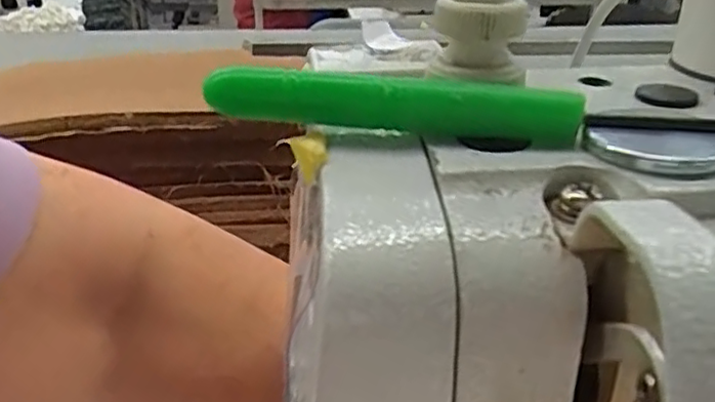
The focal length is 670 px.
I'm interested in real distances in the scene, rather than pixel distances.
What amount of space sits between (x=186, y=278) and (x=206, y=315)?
1.7 centimetres

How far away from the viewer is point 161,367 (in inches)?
10.31

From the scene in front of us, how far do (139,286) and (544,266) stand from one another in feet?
0.660

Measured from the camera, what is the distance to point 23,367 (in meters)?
0.252

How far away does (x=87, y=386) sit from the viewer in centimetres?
25.9

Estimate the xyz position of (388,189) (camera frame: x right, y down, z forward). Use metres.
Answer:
(0.005, -0.002, 0.108)

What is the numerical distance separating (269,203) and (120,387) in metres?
0.309

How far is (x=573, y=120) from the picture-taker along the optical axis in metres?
0.112

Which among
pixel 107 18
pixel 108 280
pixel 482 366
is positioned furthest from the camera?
pixel 107 18

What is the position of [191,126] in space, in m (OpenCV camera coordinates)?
(-0.133, -0.059, 0.534)

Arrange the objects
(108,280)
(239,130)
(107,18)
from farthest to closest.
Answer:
(107,18) > (239,130) > (108,280)

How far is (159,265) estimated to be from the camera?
0.866ft

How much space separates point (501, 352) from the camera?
0.096 metres

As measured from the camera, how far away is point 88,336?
10.08 inches

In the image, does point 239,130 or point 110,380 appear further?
point 239,130

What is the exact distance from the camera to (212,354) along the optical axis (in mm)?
266

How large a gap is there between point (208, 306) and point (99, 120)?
12.83 inches

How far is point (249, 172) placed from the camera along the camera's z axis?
0.558 meters

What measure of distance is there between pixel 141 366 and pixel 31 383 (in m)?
0.041

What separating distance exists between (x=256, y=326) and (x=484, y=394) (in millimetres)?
182

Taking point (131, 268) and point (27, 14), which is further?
point (27, 14)

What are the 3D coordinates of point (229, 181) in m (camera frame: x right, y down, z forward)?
(-0.108, -0.017, 0.571)
